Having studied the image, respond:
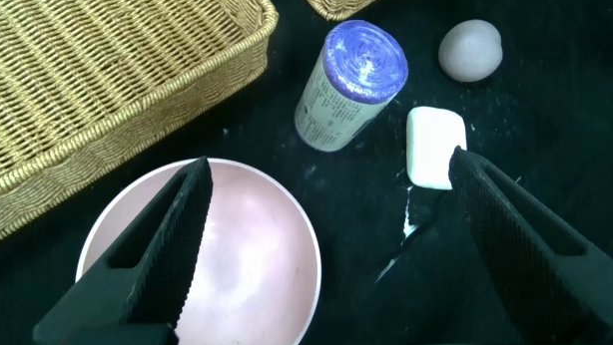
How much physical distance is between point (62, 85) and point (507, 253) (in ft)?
1.120

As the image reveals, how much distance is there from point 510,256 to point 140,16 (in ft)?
1.172

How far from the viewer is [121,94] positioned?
287 mm

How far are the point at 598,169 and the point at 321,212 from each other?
1.185ft

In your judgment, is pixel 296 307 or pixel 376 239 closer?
pixel 296 307

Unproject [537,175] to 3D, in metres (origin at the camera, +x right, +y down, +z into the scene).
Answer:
(0.270, 0.004, 0.375)

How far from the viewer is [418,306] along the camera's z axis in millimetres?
301

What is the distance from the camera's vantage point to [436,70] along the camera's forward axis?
385 mm

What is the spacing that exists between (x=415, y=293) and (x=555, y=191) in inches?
8.64

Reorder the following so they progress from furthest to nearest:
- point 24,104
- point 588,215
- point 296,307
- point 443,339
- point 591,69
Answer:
point 591,69
point 588,215
point 443,339
point 24,104
point 296,307

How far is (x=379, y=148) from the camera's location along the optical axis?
1.111 ft

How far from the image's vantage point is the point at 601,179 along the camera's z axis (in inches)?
15.47

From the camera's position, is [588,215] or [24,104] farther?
[588,215]

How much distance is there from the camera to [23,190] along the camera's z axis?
0.215 meters

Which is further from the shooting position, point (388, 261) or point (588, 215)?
point (588, 215)

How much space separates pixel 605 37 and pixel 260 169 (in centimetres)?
54.4

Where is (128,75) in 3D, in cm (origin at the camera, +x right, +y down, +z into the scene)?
(-16.3, -8.9, 29.2)

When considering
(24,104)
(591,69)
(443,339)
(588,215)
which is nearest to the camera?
(24,104)

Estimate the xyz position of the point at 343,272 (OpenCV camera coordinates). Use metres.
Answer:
(0.034, 0.092, 0.294)

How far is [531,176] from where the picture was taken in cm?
37.3

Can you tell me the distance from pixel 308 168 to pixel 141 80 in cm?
17.5

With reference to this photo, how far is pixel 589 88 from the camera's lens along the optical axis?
43.5 centimetres

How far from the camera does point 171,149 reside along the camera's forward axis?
0.291 m
